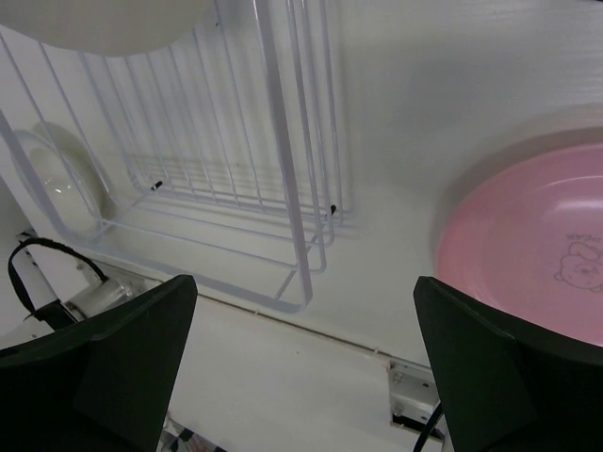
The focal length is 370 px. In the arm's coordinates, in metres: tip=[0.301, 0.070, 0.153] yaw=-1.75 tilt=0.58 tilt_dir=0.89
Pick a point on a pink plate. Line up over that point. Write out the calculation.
Pink plate: pixel (522, 244)
Spot straight below the gripper: (417, 150)
Error right in the image ≈ 0.086 m
Error up in the image ≈ -0.054 m
Image right, in the arm's axes = (cos(yaw), sin(yaw)) = (cos(-1.75), sin(-1.75)) = (-0.178, -0.984)
Image up, in the arm's axes = (-sin(yaw), cos(yaw)) = (0.984, -0.178)
Move = error right * image right + error up * image up = 0.086 * (-0.178, -0.984) + (-0.054) * (0.984, -0.178) = (-0.068, -0.075) m
Goal = tip + move = (0.301, 0.070) + (-0.068, -0.075) = (0.233, -0.005) m
Distance to move = sqrt((-0.068)^2 + (-0.075)^2) = 0.101 m
Lined up already (within 0.02 m)? 0.101 >= 0.02, so no
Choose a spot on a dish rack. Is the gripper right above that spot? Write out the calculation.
Dish rack: pixel (208, 138)
Spot straight below the gripper: (417, 150)
Error right in the image ≈ -0.203 m
Error up in the image ≈ -0.027 m (measured in the arm's xy plane; from this camera angle, the point appears above the landing spot)
Image right, in the arm's axes = (cos(yaw), sin(yaw)) = (cos(-1.75), sin(-1.75)) = (-0.178, -0.984)
Image up, in the arm's axes = (-sin(yaw), cos(yaw)) = (0.984, -0.178)
Move = error right * image right + error up * image up = -0.203 * (-0.178, -0.984) + (-0.027) * (0.984, -0.178) = (0.010, 0.205) m
Goal = tip + move = (0.301, 0.070) + (0.010, 0.205) = (0.311, 0.275) m
Distance to move = sqrt(0.010^2 + 0.205^2) = 0.205 m
Lined up (within 0.02 m)? 0.205 >= 0.02, so no
